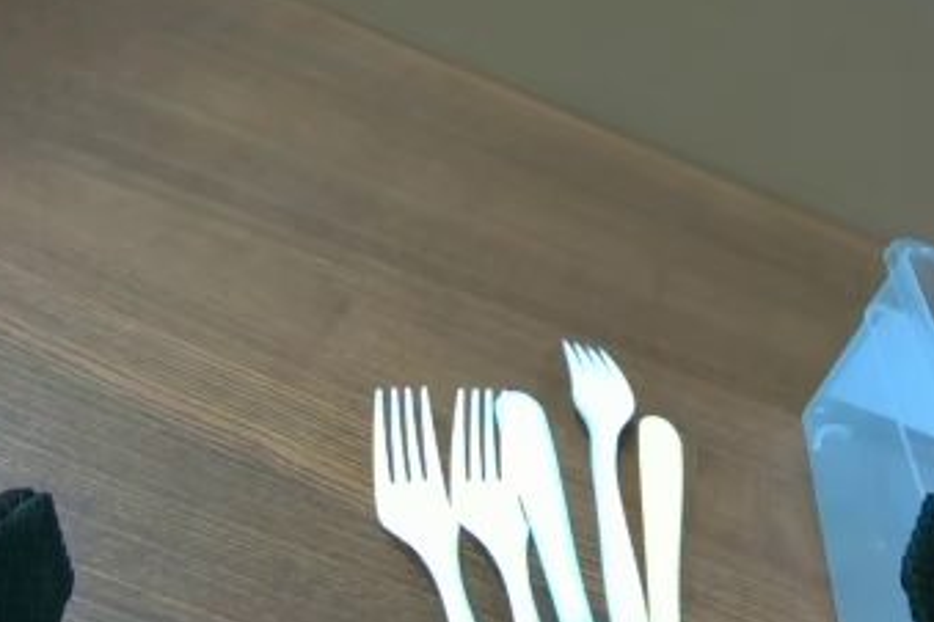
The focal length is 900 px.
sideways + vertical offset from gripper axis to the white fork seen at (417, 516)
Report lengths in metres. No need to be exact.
To center the white fork seen at (417, 516) on the tool axis, the gripper moves 0.03 metres left and 0.15 metres down.
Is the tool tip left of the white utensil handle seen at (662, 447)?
yes
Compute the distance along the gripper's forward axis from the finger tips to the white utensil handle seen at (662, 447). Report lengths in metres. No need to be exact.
Something like 0.22 metres.
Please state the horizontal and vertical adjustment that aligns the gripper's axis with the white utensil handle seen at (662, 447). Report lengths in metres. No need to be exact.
To line the gripper up with the white utensil handle seen at (662, 447) in its own frame, it should move 0.07 metres right and 0.17 metres down.
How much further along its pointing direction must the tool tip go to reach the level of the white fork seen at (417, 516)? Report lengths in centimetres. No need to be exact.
Looks like 16 centimetres.
